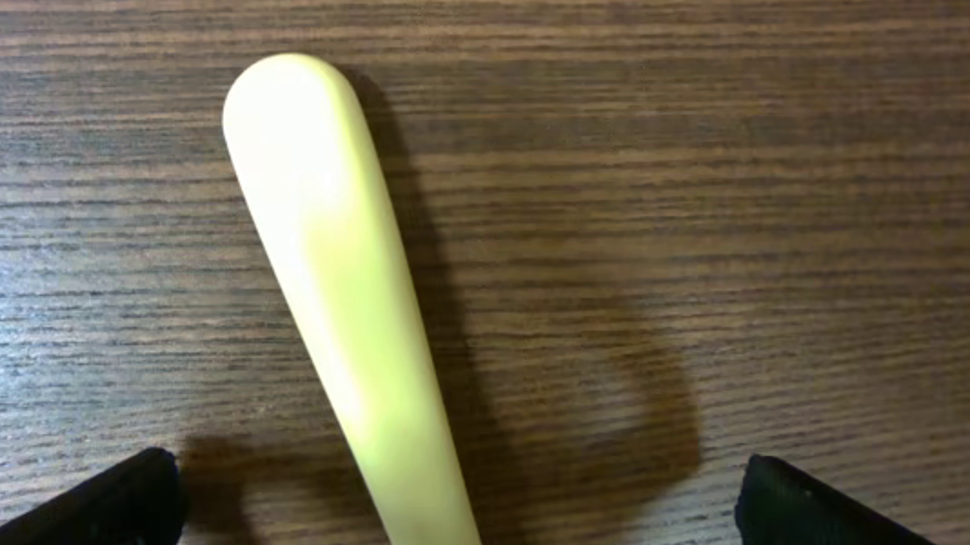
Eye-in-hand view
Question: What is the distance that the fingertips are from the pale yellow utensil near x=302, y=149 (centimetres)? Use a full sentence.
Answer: The pale yellow utensil near x=302, y=149 is located 5.8 centimetres from the end effector's fingertips.

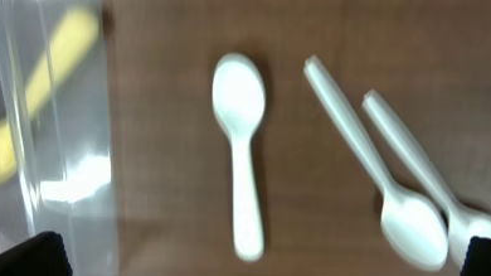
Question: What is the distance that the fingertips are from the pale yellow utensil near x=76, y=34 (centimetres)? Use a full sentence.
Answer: The pale yellow utensil near x=76, y=34 is located 21.0 centimetres from the end effector's fingertips.

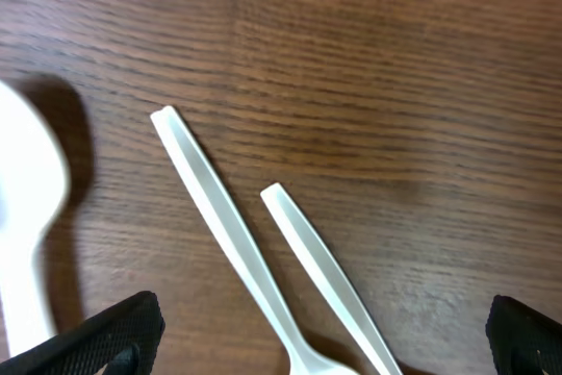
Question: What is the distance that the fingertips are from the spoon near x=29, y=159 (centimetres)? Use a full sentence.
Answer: The spoon near x=29, y=159 is located 9.8 centimetres from the end effector's fingertips.

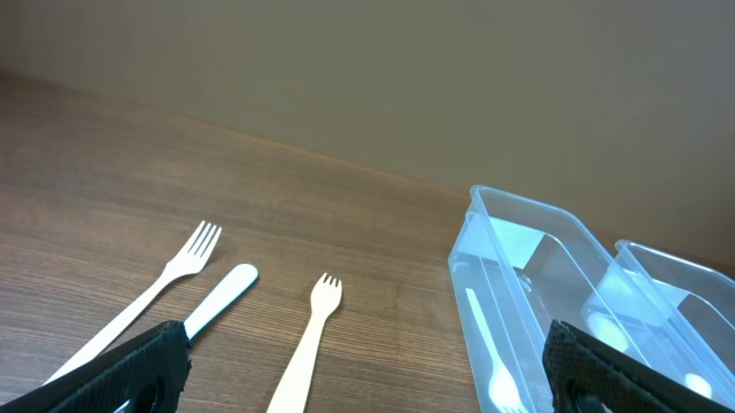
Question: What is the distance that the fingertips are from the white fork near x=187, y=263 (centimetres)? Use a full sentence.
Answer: The white fork near x=187, y=263 is located 28.3 centimetres from the end effector's fingertips.

